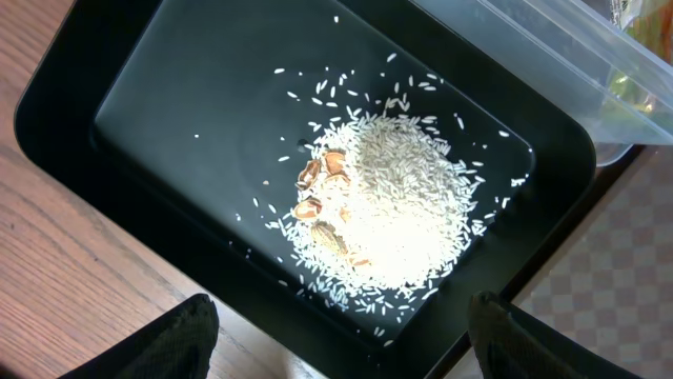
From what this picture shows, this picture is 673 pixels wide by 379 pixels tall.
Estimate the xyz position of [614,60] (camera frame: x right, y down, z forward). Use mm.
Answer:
(92, -43, 113)

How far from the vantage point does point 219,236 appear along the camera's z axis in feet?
0.746

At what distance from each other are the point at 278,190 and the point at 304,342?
0.307 ft

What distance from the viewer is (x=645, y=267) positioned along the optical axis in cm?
20.9

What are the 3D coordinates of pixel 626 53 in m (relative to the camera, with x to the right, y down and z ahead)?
(0.090, -0.043, 0.106)

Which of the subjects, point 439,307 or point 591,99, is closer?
point 591,99

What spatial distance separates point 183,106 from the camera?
0.219 m

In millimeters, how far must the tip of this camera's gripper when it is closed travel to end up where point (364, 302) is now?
137

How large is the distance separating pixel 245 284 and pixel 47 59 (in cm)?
16.6

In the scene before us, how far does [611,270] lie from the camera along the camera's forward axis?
21.0cm

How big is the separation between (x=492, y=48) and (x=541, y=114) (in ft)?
0.155

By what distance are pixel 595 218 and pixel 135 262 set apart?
0.998ft

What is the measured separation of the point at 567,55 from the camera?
12.7cm

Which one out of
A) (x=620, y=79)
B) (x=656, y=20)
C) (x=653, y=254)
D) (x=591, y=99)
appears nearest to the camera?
(x=620, y=79)

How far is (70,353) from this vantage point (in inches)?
9.92

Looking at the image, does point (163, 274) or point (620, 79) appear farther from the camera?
point (163, 274)

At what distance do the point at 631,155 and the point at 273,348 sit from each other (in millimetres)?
258

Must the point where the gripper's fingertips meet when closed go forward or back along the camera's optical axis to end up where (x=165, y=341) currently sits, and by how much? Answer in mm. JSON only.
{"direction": "back", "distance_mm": 22}

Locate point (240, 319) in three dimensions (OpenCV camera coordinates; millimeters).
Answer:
(-69, 90, 238)

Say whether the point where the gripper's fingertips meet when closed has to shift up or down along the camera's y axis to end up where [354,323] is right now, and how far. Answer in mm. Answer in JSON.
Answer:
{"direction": "down", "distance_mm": 55}

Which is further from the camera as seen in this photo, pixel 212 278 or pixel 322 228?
pixel 322 228

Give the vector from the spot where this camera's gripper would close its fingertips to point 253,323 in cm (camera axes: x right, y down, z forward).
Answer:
(-4.6, 4.0, 9.2)

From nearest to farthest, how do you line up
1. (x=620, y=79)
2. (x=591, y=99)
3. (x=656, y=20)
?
(x=620, y=79)
(x=591, y=99)
(x=656, y=20)

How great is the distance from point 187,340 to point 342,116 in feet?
0.514

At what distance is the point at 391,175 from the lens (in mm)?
209

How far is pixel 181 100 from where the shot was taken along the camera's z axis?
21.8cm

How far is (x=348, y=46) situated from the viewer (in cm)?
20.6
